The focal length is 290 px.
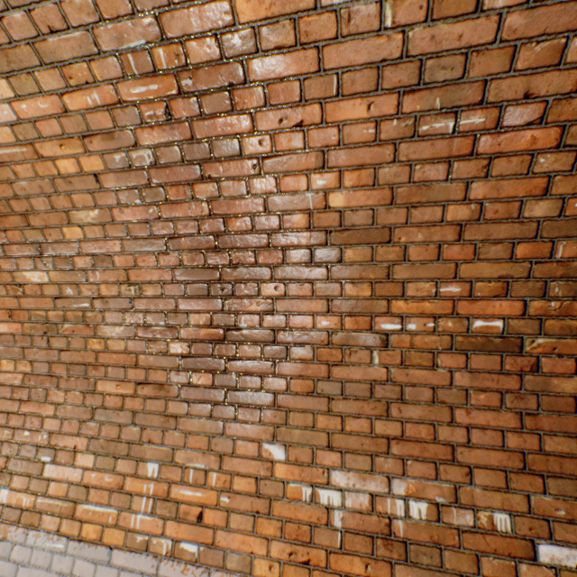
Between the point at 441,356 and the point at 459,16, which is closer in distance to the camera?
the point at 459,16

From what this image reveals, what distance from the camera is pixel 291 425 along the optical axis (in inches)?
64.8

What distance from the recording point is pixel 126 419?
187 centimetres

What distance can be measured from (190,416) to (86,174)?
1526 millimetres

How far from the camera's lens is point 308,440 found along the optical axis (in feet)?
5.30

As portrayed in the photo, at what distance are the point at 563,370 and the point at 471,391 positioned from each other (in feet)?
1.36

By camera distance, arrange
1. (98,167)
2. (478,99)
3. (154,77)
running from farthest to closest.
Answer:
(98,167) > (154,77) > (478,99)

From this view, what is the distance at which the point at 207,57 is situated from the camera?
120cm

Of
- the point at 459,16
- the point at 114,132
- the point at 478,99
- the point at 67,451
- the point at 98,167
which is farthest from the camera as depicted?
the point at 67,451

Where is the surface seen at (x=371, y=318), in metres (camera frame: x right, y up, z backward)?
(0.45, -0.16, -1.55)

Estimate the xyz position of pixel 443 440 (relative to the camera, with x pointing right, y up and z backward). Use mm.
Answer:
(792, -778, -1478)

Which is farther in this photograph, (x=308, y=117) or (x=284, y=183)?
(x=284, y=183)

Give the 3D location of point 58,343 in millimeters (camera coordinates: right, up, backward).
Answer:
(-1616, -383, -2023)

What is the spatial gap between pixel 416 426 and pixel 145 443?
5.29ft

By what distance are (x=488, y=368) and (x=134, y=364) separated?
2063mm

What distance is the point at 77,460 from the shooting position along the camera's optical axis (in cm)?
188

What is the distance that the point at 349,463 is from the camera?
5.08 feet

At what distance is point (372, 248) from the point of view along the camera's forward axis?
146 cm

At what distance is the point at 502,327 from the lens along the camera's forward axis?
1422 millimetres

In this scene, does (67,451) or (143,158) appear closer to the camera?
(143,158)

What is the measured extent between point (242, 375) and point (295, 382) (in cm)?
33

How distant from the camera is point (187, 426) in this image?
1776mm

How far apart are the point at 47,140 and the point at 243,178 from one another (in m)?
1.09
